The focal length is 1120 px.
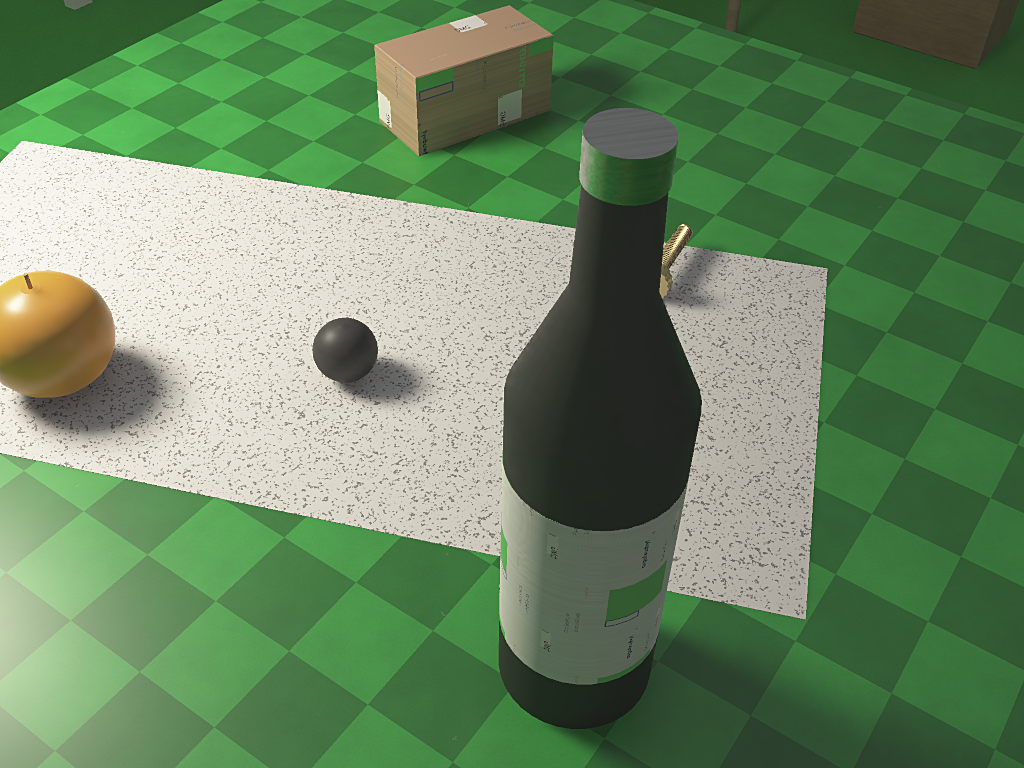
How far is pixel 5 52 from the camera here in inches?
93.80

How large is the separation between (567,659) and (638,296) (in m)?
0.189

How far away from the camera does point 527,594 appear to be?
1.561 feet

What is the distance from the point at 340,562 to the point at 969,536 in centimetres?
34.6

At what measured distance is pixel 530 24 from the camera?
0.901m

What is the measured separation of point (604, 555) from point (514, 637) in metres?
0.090

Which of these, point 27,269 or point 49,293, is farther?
point 27,269

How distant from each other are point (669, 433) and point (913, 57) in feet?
7.592

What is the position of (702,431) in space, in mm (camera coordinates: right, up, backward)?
(114, -29, -675)

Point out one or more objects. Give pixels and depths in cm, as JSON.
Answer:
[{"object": "ball", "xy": [345, 350], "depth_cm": 67.1}, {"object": "box", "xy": [464, 78], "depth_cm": 86.3}]

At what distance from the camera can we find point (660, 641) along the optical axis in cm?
56.9

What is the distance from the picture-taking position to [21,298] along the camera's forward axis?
64.2cm

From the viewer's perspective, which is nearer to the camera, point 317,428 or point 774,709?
point 774,709

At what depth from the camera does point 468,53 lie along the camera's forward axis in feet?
2.837

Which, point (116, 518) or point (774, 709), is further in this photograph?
point (116, 518)

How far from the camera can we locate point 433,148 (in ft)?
2.911

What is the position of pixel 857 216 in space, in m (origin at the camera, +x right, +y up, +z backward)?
(0.258, 0.125, -0.838)

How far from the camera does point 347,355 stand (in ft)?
2.204
